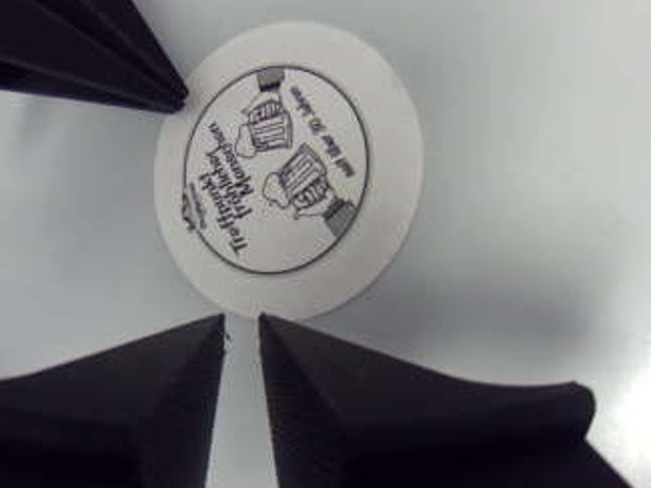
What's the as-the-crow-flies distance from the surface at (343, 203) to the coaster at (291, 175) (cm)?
2.0 cm

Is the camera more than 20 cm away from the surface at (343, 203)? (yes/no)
no

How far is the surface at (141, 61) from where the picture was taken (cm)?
12.7 cm

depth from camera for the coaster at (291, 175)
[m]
0.146 m

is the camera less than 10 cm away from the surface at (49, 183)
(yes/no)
no

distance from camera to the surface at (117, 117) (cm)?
17.8 cm

